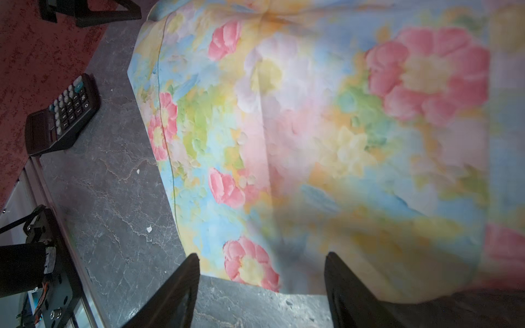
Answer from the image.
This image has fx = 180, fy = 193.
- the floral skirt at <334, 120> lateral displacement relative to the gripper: 4.2cm to the right
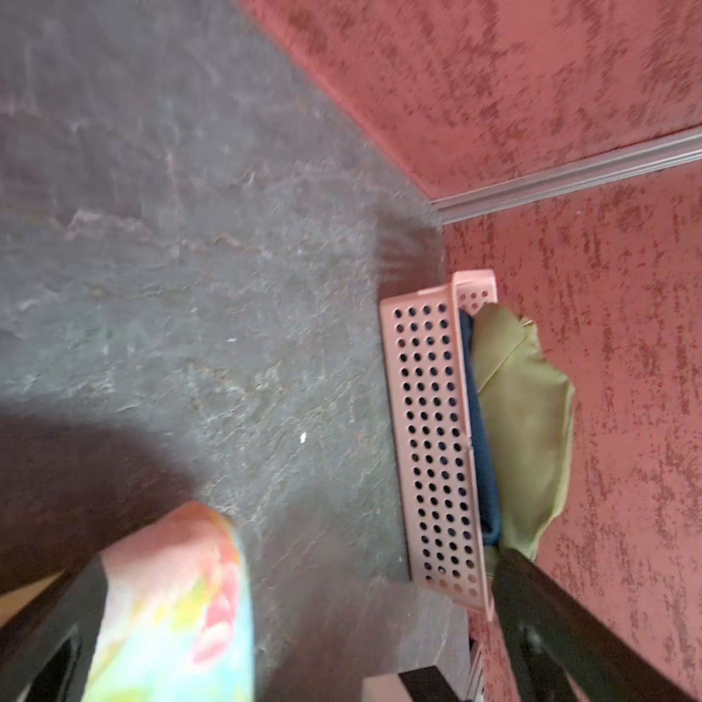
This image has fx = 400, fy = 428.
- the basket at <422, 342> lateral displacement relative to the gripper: 12.6cm to the right
